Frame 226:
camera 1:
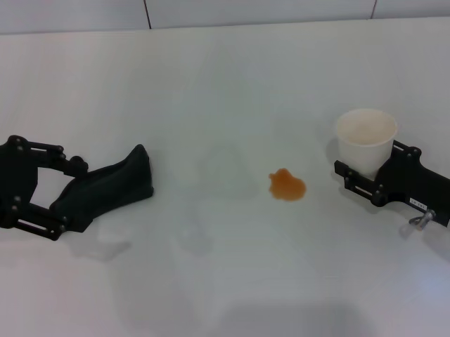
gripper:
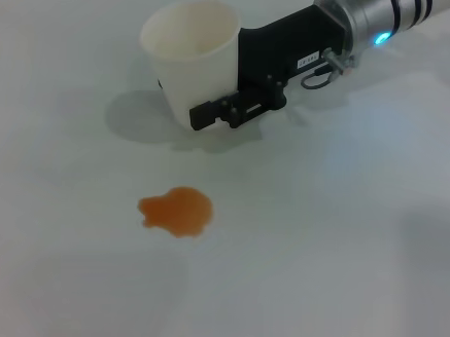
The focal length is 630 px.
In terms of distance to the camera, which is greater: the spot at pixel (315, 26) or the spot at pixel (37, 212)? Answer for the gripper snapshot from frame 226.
the spot at pixel (315, 26)
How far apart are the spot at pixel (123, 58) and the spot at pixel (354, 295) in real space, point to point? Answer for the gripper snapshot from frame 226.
0.305 m
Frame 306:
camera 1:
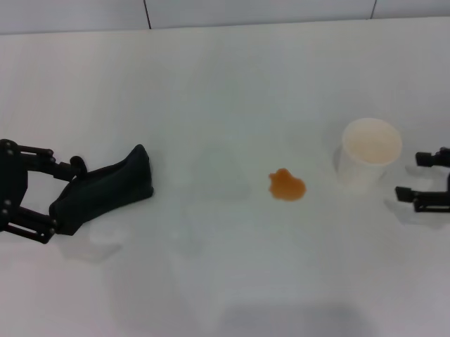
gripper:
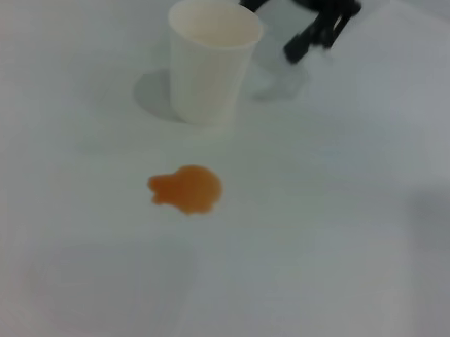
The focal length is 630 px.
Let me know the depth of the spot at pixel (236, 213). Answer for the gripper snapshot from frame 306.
0.444 m
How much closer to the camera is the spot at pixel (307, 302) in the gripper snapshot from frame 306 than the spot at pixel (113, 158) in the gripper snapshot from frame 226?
0.079 m
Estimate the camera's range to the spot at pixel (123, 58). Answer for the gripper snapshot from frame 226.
0.582 m
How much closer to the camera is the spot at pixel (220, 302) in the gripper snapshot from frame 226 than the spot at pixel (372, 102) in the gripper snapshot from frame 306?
0.178 m
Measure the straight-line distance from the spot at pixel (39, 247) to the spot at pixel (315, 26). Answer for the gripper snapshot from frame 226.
0.267 m
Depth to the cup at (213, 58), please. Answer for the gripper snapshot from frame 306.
0.450 m
